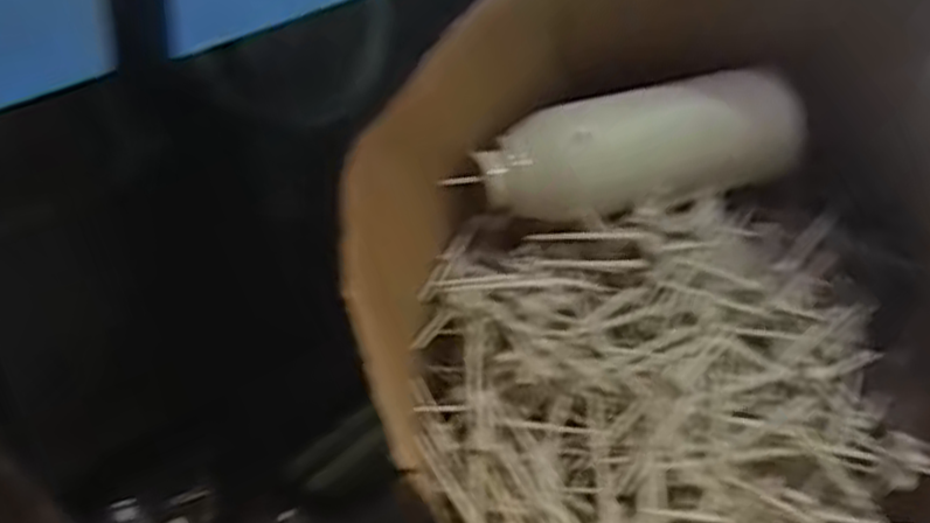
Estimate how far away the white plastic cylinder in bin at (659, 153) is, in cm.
101.9
